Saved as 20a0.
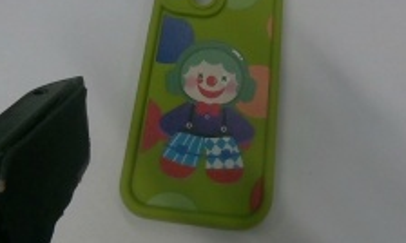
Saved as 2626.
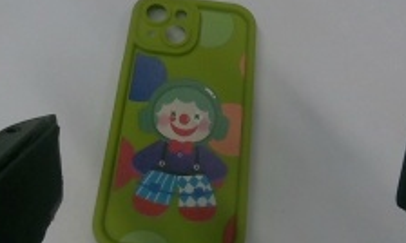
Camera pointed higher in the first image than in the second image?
no
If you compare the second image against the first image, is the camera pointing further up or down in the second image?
up
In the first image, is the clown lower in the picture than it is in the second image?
no
